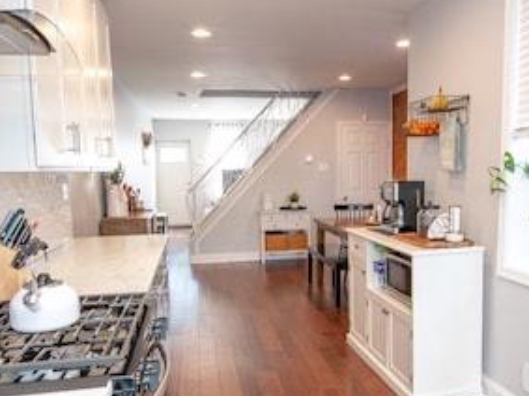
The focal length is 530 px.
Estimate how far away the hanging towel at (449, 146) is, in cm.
334.6
